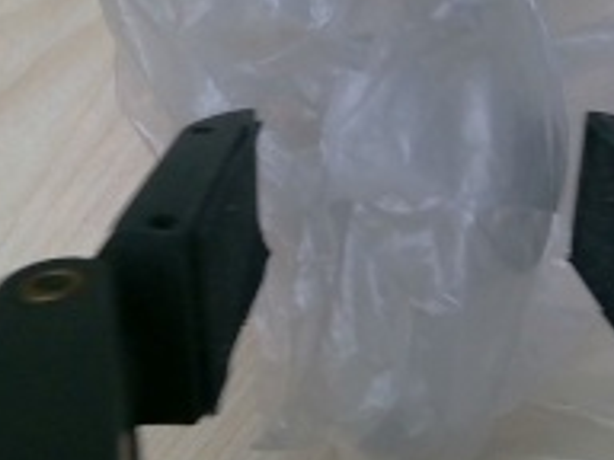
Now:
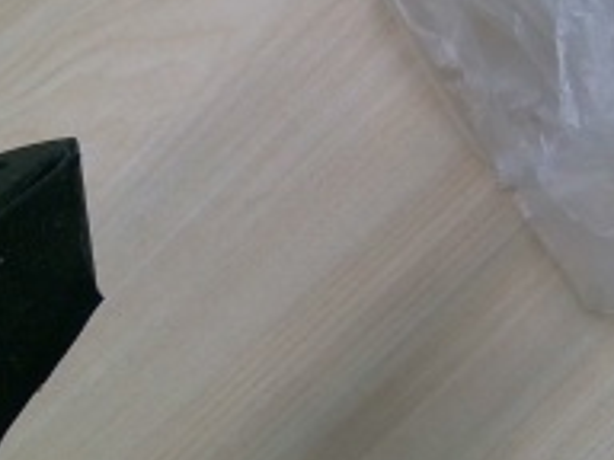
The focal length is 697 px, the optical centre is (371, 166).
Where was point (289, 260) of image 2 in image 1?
hidden
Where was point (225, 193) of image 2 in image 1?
hidden
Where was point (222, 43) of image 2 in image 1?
out of view
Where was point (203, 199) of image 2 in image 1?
out of view
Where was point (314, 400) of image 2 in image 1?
out of view
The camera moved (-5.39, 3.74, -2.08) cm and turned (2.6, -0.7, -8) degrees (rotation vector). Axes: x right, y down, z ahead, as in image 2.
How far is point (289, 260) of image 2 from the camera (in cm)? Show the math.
Same point in image 1: hidden, so can't triangulate
Depth by eye ≈ 17.8 cm
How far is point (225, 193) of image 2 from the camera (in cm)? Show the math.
Same point in image 1: hidden, so can't triangulate
Depth by eye ≈ 18.3 cm
